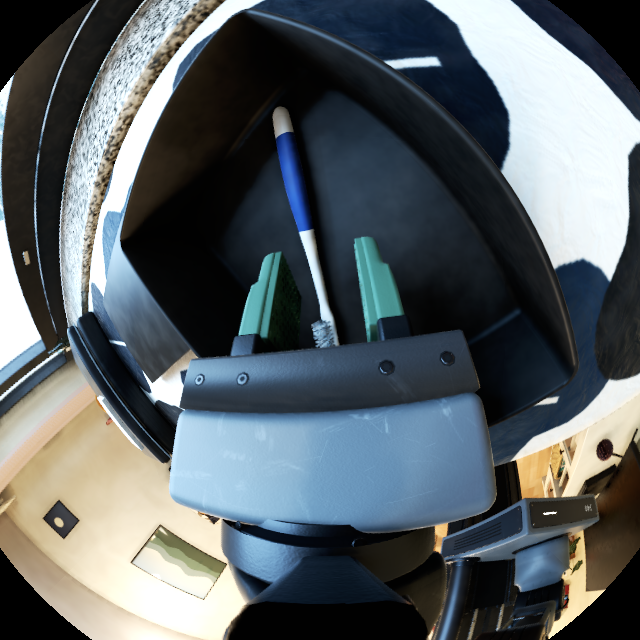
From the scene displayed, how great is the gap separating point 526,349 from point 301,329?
0.17 metres

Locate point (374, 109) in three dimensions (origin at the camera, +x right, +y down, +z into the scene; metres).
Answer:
(0.032, -0.122, 0.096)

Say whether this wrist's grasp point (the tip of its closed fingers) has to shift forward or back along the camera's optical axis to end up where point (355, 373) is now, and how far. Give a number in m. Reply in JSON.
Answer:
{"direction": "back", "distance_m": 0.065}

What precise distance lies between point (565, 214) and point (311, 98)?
0.19m

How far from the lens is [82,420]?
1.33 m

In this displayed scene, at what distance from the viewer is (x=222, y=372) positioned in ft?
0.24

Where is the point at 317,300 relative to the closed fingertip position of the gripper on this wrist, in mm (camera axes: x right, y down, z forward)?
(-5, 12, 51)

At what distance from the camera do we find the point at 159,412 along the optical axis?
0.48 metres

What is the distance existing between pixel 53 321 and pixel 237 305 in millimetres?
1182

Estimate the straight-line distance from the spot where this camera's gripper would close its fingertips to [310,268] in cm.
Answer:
3.8

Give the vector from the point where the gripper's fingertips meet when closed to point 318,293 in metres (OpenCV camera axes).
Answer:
(-0.004, 0.008, 0.041)

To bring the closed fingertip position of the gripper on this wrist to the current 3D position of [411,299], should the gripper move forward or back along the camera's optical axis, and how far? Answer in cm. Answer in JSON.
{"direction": "forward", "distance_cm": 2.5}

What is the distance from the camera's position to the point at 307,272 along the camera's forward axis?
17.2 centimetres

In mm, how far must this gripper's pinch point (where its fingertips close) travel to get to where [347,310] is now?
53

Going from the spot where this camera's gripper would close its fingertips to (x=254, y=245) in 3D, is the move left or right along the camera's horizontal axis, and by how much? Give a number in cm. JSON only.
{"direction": "left", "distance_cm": 5.5}

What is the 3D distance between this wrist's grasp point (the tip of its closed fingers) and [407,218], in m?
0.06

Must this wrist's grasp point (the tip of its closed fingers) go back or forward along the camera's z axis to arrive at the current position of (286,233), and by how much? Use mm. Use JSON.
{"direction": "forward", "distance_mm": 35}

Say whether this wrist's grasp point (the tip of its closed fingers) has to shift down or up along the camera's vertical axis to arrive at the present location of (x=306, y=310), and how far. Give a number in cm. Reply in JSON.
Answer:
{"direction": "down", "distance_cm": 2.0}

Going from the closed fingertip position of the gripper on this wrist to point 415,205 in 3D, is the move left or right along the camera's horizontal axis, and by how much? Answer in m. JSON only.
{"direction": "right", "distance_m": 0.056}

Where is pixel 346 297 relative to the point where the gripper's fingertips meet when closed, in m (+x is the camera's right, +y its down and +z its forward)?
(0.016, 0.011, 0.041)
